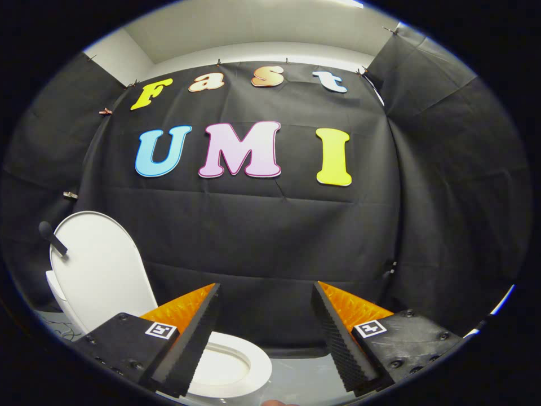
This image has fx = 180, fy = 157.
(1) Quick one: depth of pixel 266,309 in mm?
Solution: ~612 mm.
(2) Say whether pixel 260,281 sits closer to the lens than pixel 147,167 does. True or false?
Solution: True.
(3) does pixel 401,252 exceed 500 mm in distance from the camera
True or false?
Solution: True.
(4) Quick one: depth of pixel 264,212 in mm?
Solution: ~683 mm.
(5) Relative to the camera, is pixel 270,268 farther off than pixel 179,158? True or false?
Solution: False.
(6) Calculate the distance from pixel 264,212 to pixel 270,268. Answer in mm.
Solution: ~243 mm.
